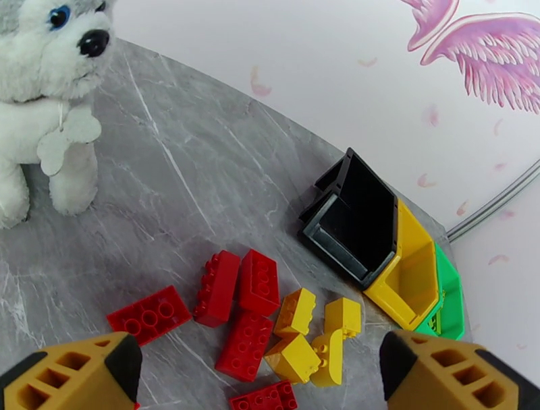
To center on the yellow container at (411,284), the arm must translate right.
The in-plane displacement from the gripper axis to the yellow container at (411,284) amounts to 0.251m right and 0.216m down.
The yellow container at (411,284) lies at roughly 0.416m from the camera.
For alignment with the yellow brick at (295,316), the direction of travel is right.
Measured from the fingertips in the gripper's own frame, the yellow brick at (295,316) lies 0.030m right, 0.123m down and 0.124m forward.
